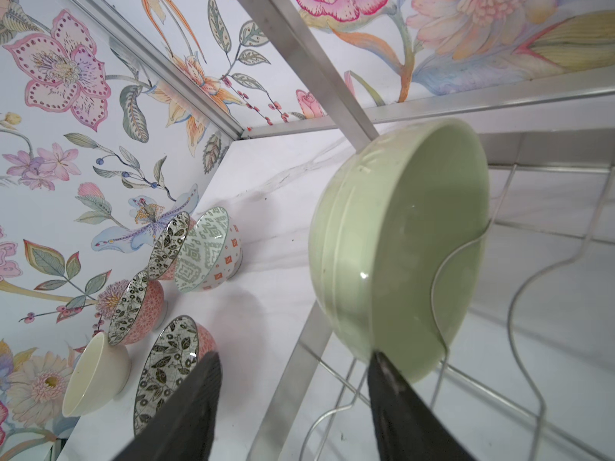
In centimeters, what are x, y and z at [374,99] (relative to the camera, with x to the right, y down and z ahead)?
(9.1, -17.0, 35.5)

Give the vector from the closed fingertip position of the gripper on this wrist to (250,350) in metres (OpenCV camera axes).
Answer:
(-0.058, 0.079, 0.195)

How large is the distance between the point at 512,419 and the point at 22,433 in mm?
803

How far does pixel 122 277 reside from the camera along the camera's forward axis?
55.1 cm

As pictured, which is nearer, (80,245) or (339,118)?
(339,118)

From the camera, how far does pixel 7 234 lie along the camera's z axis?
418 millimetres

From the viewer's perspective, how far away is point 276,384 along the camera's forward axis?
25.3cm

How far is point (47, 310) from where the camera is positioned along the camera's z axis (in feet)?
1.565

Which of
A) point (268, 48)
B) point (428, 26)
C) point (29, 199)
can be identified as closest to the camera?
point (428, 26)

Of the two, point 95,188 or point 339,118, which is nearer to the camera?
point 339,118

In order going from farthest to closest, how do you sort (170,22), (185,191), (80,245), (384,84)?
(185,191) → (80,245) → (170,22) → (384,84)

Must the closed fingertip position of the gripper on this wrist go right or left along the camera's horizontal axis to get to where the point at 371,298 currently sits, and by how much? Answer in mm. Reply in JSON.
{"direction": "right", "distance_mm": 29}

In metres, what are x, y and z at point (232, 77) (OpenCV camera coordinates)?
(-0.141, -0.268, 0.459)

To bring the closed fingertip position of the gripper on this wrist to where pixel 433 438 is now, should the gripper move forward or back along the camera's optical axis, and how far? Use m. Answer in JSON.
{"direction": "back", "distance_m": 0.034}

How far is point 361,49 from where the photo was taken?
0.981 feet

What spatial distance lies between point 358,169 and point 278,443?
23.4 cm

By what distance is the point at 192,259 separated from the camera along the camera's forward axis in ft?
1.269

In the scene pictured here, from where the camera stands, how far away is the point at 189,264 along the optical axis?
0.381m

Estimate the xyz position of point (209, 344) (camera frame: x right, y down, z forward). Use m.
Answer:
(-0.106, 0.114, 0.276)

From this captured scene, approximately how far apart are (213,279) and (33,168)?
41.7 centimetres

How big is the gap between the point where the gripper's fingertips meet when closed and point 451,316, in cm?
11.1

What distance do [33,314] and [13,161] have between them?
267mm

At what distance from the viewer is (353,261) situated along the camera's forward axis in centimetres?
9.3

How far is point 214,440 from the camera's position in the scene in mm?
270

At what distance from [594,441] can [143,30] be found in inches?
27.57

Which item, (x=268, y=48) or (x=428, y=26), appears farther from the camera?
(x=268, y=48)

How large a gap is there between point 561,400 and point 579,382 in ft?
0.040
